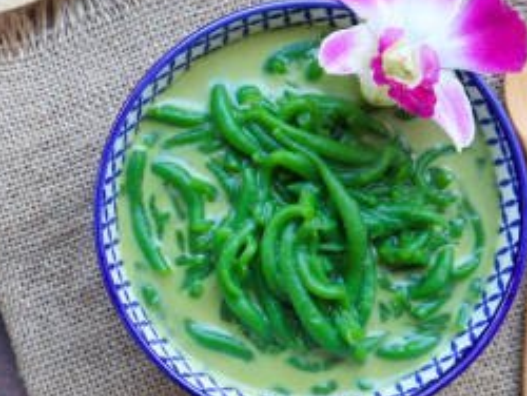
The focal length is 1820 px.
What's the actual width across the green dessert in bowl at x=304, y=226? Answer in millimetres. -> Something like 126 millimetres.
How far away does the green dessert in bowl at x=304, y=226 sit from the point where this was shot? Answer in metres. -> The green dessert in bowl at x=304, y=226 sits about 0.547 metres away.
